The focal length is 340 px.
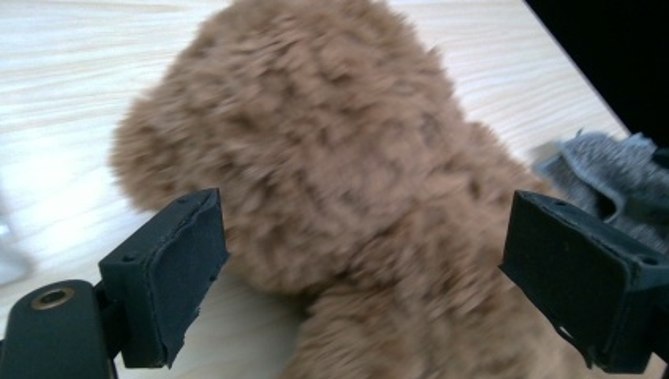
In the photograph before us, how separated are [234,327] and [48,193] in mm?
121

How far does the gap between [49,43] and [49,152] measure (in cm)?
7.9

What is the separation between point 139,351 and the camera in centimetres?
6.4

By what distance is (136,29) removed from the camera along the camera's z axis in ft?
0.785

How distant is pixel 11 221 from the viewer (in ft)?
0.554

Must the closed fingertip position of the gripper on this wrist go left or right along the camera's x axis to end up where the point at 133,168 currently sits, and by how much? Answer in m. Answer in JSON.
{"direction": "left", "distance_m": 0.087}

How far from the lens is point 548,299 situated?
7.9 cm

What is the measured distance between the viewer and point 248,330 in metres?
0.185

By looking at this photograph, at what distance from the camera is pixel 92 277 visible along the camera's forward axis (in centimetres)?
17.0

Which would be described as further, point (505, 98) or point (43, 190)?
point (505, 98)

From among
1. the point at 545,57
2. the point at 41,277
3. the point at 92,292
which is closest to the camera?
the point at 92,292

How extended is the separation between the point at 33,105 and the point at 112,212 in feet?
0.263

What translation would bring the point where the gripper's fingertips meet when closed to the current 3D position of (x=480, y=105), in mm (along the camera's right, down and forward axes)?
(135, -92, 225)

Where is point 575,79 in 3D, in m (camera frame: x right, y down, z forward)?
(0.305, -0.140, 0.431)

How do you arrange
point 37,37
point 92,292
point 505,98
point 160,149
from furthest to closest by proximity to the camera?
point 505,98 → point 37,37 → point 160,149 → point 92,292

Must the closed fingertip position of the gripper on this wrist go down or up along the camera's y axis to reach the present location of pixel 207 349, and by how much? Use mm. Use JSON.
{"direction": "down", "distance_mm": 74}

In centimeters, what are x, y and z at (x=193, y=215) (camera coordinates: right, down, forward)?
(-3.3, 0.6, 8.0)

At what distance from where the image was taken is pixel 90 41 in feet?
0.734

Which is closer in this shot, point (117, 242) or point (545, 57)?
point (117, 242)

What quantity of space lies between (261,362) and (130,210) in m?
0.109

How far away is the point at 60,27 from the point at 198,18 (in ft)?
0.288

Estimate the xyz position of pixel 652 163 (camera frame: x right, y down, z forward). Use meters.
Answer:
(0.297, -0.025, 0.317)

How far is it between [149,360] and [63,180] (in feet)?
0.550

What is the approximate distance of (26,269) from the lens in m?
0.162

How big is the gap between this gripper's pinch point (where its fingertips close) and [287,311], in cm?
10.9

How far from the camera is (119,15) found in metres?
0.240

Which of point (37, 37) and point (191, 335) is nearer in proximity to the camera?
point (191, 335)
